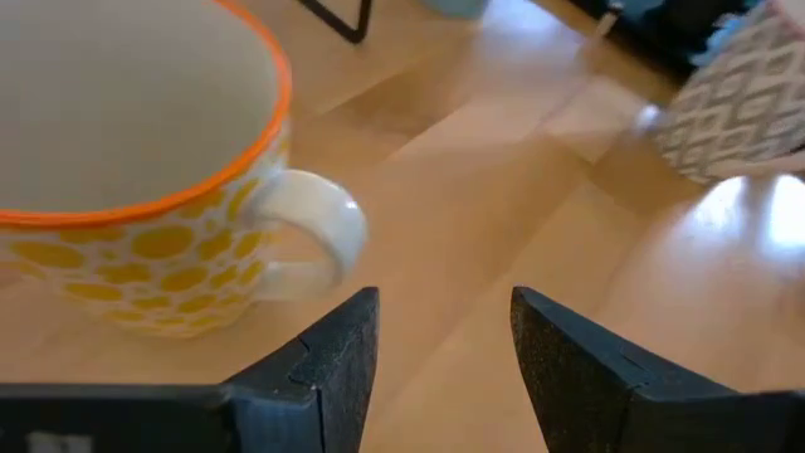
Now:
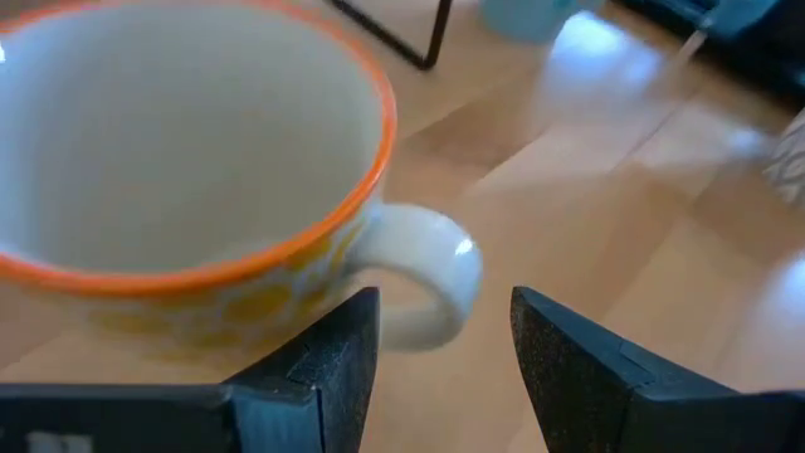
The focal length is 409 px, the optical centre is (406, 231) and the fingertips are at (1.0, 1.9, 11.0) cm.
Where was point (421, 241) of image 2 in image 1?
[312, 198]
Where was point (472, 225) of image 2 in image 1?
[391, 188]
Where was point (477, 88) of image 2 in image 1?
[405, 60]
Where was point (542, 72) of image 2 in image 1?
[468, 46]
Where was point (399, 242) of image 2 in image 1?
[294, 198]
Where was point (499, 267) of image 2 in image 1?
[411, 226]
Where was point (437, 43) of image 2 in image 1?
[365, 18]
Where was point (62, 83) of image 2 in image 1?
out of view
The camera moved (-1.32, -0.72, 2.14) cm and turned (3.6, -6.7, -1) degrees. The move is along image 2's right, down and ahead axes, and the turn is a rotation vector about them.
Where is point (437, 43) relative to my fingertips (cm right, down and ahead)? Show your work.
Match in image 1: (365, 18)
Lens distortion: small
With the camera's turn undone = (365, 18) rotated by (-3.6, 6.7, 1) degrees = (417, 50)
Parallax in x = 417 - 437 = -20 px
Pixels from centre = 417 - 406 = 11 px
Depth = (focal length × move right - pixels from centre × move ahead) / parallax = (409 × (-1.32) - 11 × 2.14) / (-20) = (-539.88 - 23.54) / (-20) = -563.42 / (-20) = 28.2 cm
Right of the camera = (x - centre x) × depth / focal length = (437 - 406) × 28.2 / 409 = 2.1 cm
Down from the camera = (y - centre y) × depth / focal length = (43 - 231) × 28.2 / 409 = -13.0 cm
From the fingertips = (right, down, depth) - fingertips = (2.1, -13.0, 28.2) - (1.0, 1.9, 11.0) = (1.1, -14.9, 17.2) cm
Between the fingers? no
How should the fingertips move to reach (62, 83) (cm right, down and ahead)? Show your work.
Match in image 1: out of view, so can't triangulate
Depth by eye ≈ 9.0 cm
Right of the camera ≈ -7.7 cm
Down from the camera ≈ -3.3 cm
From the fingertips = (right, down, depth) - fingertips = (-7.7, -3.3, 9.0) - (1.0, 1.9, 11.0) = (-8.7, -5.2, -2.0) cm
Between the fingers? no
